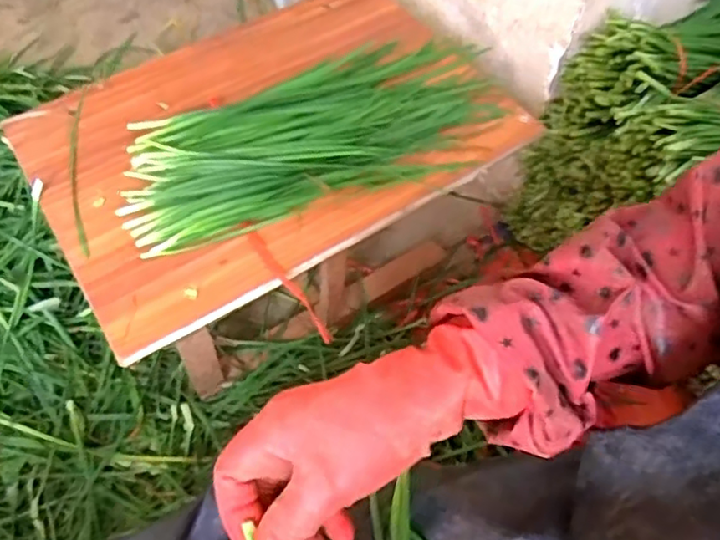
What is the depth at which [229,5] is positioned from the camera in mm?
1308

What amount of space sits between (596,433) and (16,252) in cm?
76.2

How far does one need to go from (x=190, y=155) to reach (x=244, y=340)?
0.956 feet

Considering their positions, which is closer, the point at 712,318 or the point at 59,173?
the point at 712,318

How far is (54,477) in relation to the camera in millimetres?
754

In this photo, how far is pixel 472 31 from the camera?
926mm

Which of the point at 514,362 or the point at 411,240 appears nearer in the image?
the point at 514,362

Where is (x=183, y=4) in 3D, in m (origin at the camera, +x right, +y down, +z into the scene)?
(-0.370, -0.556, 1.287)

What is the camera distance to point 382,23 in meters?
0.86

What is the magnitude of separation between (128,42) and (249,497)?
119.4 centimetres

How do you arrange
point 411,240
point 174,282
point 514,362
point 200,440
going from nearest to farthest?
1. point 514,362
2. point 174,282
3. point 200,440
4. point 411,240

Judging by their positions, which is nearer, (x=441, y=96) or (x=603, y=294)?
(x=603, y=294)

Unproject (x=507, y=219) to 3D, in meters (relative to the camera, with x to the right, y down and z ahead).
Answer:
(0.235, -0.081, 1.020)

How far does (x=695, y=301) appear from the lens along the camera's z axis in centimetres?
31.1

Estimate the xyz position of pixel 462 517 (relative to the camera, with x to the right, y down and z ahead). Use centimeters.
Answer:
(6.2, 15.2, 38.9)

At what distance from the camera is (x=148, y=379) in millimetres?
846

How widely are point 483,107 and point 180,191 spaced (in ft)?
1.24

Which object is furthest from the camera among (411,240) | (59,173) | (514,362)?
(411,240)

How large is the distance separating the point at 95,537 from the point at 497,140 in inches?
26.41

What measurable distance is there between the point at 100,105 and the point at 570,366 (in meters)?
0.65

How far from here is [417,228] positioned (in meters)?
1.00

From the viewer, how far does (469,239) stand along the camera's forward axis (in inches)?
39.64

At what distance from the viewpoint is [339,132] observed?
2.286ft
